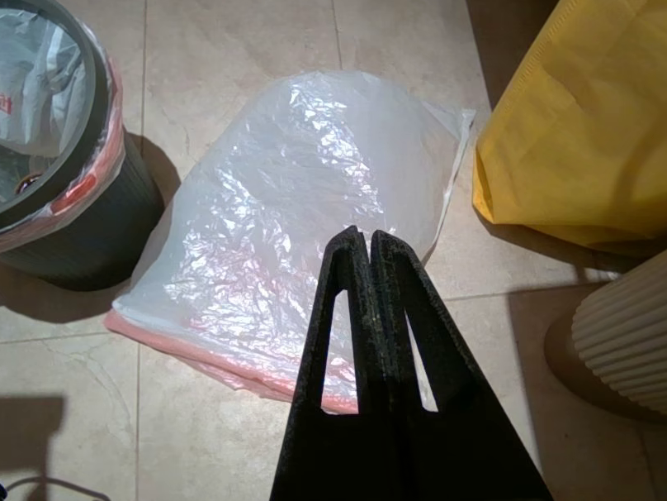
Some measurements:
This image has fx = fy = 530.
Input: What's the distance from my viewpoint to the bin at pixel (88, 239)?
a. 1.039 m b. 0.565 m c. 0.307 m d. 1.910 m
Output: b
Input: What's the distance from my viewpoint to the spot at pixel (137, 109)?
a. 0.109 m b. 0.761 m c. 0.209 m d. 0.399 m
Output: b
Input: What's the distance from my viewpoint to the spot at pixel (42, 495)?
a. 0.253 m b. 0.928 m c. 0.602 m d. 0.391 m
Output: c
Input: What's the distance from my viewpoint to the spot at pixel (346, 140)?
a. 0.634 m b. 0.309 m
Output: a
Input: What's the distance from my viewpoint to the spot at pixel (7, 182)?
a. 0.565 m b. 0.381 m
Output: a
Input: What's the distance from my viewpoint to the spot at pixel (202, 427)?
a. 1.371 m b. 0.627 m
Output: b
